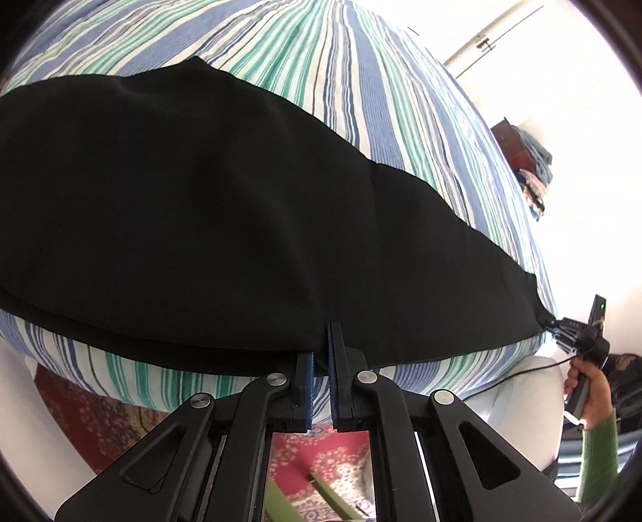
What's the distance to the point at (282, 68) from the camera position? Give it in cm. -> 25 centimetres
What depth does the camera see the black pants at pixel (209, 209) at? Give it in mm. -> 121 millimetres
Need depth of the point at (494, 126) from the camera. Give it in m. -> 1.45 metres
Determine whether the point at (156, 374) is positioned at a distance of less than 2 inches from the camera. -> No
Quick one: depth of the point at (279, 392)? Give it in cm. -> 7 centimetres
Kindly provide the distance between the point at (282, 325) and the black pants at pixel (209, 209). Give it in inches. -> 3 inches
